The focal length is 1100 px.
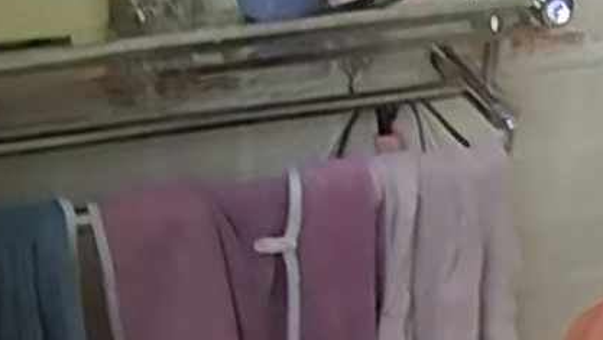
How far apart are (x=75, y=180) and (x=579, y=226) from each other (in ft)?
1.55

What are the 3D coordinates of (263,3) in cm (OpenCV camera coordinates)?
(-3.0, -12.9, 86.7)

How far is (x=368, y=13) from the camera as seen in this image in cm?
71.8

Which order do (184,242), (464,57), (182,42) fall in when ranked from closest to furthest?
(182,42), (184,242), (464,57)

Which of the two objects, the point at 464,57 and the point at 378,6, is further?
the point at 464,57

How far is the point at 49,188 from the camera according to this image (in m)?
0.82

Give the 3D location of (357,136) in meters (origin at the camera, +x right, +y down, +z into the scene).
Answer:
(0.044, -0.026, 0.875)

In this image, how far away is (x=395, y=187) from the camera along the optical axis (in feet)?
2.63

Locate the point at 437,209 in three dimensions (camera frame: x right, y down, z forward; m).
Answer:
(0.101, 0.029, 0.830)

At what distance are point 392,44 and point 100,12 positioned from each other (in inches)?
7.72

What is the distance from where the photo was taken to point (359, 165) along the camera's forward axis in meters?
0.78

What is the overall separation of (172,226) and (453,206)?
22.0 centimetres

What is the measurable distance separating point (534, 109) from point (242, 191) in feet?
1.01

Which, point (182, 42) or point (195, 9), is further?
point (195, 9)

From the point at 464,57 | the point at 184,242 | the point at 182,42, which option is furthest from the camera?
the point at 464,57

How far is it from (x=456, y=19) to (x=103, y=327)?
0.33 m

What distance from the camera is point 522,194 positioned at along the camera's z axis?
38.68 inches

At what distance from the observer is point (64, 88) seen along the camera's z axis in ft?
2.35

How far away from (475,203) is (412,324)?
0.10 metres

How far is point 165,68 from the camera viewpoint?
70.2cm

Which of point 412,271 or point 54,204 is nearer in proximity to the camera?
point 54,204

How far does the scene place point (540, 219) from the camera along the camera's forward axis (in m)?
1.00

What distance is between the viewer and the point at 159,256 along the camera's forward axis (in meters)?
0.77
